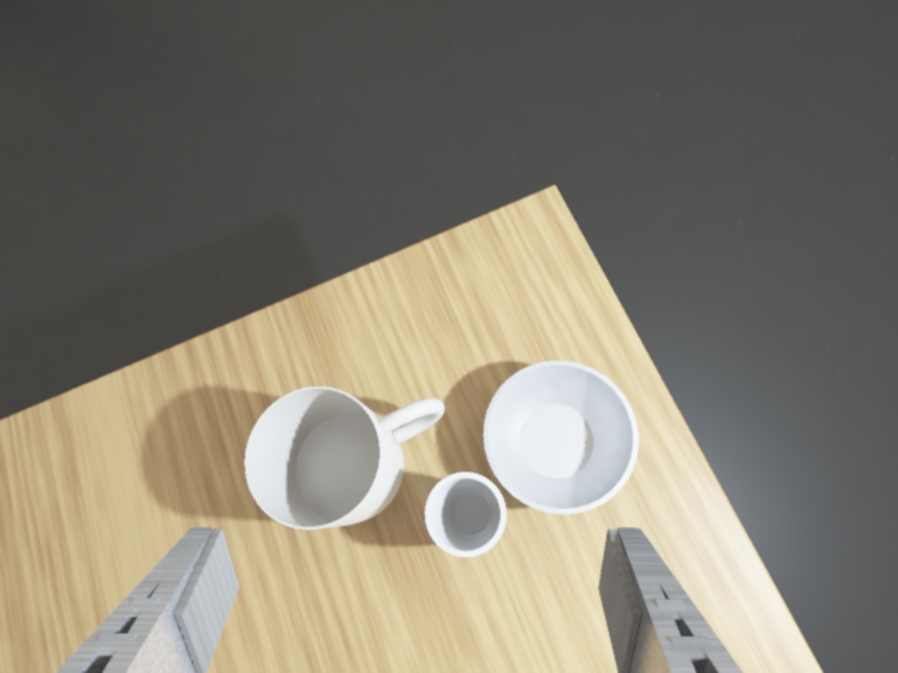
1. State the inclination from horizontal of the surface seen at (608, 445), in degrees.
49°
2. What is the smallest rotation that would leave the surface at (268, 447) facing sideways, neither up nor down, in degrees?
1°
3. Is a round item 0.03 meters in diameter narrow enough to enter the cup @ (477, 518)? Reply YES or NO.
YES
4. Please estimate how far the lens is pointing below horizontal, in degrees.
72°
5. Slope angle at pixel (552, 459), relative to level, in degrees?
0°
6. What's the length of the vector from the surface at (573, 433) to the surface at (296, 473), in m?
0.20 meters
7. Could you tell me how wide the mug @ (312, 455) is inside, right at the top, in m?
0.08 meters
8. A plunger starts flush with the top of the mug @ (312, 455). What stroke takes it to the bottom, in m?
0.08 meters
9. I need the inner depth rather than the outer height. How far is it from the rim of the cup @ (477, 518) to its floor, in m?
0.06 meters
